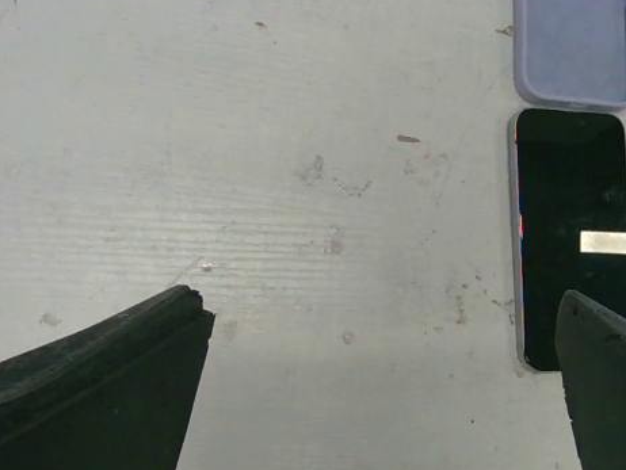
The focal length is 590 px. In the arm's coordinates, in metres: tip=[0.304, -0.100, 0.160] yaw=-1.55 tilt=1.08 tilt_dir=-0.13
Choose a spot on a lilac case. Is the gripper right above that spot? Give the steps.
Lilac case: pixel (575, 3)
Where the gripper would land: (306, 316)
Gap right in the picture ≈ 0.154 m
Gap up in the picture ≈ 0.190 m
Picture right, in the arm's axes = (cos(yaw), sin(yaw)) = (cos(-1.55), sin(-1.55)) = (0.021, -1.000)
Picture up, in the arm's axes = (-sin(yaw), cos(yaw)) = (1.000, 0.021)
Move = gap right · picture right + gap up · picture up = 0.154 · (0.021, -1.000) + 0.190 · (1.000, 0.021) = (0.193, -0.150) m
New position = tip + move = (0.304, -0.100) + (0.193, -0.150) = (0.497, -0.250) m
Distance to move = √(0.193² + (-0.150)²) = 0.244 m
Lined up (within 0.02 m)? 0.244 ≥ 0.02, so no
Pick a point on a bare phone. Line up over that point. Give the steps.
Bare phone: pixel (573, 233)
Where the gripper would land: (306, 316)
Gap right in the picture ≈ 0.146 m
Gap up in the picture ≈ 0.048 m
Picture right, in the arm's axes = (cos(yaw), sin(yaw)) = (cos(-1.55), sin(-1.55)) = (0.021, -1.000)
Picture up, in the arm's axes = (-sin(yaw), cos(yaw)) = (1.000, 0.021)
Move = gap right · picture right + gap up · picture up = 0.146 · (0.021, -1.000) + 0.048 · (1.000, 0.021) = (0.051, -0.145) m
New position = tip + move = (0.304, -0.100) + (0.051, -0.145) = (0.355, -0.245) m
Distance to move = √(0.051² + (-0.145)²) = 0.154 m
Already lined up (within 0.02 m)? 0.154 ≥ 0.02, so no
